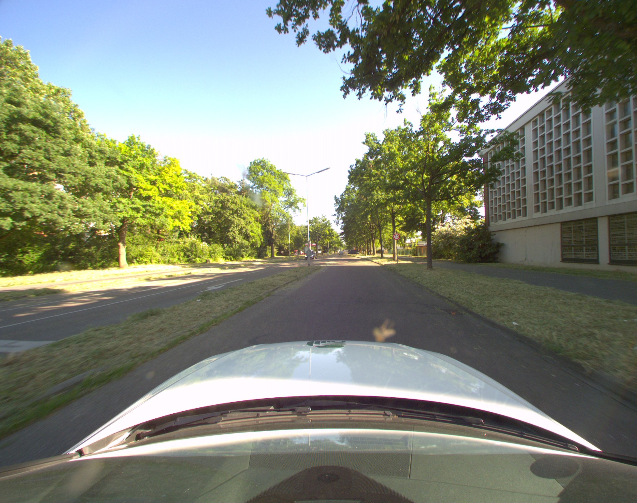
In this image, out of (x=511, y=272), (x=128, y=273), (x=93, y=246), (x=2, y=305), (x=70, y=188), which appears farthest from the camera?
(x=93, y=246)

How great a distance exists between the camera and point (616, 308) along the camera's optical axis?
4.32m

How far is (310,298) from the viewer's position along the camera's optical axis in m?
7.57

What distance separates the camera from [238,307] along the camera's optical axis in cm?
645

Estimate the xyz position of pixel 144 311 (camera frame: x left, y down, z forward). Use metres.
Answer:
(4.79, 1.63, 6.38)

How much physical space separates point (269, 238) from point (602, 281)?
5183 centimetres

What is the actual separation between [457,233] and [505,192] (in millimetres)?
7589

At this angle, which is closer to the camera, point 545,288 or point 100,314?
point 100,314

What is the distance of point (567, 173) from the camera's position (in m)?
13.5

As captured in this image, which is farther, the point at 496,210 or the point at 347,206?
the point at 347,206

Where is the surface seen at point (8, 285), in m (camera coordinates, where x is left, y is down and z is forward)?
(17.40, 1.91, 13.20)

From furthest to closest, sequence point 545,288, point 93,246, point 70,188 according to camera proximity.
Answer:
1. point 93,246
2. point 70,188
3. point 545,288

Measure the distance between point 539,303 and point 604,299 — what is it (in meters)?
1.87

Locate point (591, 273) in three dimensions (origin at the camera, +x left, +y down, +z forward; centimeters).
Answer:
(-1129, 97, 1004)

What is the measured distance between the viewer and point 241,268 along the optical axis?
26.1 m

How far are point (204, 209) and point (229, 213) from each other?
4586mm

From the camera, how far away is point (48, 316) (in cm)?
647

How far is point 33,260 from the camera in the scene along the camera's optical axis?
20774 millimetres

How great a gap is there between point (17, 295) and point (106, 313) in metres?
8.34

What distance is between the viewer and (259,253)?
173 ft

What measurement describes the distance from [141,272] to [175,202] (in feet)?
26.0

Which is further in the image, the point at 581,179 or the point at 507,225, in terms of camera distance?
the point at 507,225

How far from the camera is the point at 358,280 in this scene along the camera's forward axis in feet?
39.3
